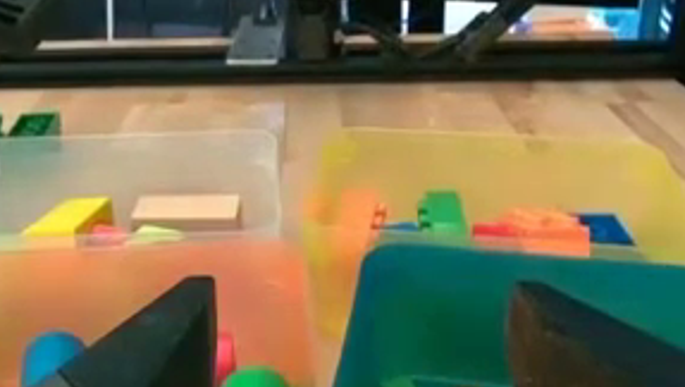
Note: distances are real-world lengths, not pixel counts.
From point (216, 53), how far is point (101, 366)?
74.5 cm

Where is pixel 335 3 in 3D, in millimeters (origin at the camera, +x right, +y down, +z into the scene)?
(-9, -182, 741)

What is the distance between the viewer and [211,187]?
0.474 m

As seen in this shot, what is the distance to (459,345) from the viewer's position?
355mm

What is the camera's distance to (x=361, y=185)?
467mm

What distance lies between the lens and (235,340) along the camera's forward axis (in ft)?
1.166

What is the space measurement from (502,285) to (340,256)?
0.249ft

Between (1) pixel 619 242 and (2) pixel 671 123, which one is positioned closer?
(1) pixel 619 242

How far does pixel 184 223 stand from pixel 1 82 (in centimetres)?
42.0

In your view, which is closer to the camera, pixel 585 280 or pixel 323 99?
pixel 585 280

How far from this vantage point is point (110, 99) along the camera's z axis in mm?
716

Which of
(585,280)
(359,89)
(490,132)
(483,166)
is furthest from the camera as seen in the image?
(359,89)

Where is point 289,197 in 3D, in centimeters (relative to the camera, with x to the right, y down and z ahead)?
(-3.8, 0.2, 53.5)

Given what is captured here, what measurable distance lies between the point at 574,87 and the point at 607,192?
0.991 ft

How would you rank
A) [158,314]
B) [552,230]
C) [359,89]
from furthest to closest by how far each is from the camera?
[359,89]
[552,230]
[158,314]

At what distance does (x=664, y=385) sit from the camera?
0.247 ft

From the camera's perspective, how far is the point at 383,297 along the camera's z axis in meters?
0.341

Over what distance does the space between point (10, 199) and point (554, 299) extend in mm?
434

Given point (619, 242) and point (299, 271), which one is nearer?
point (299, 271)

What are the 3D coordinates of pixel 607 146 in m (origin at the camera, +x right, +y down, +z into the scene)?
(0.152, -0.027, 0.463)

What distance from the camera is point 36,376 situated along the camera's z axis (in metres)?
0.310

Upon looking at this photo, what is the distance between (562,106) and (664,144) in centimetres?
10.3

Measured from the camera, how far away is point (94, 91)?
2.395ft
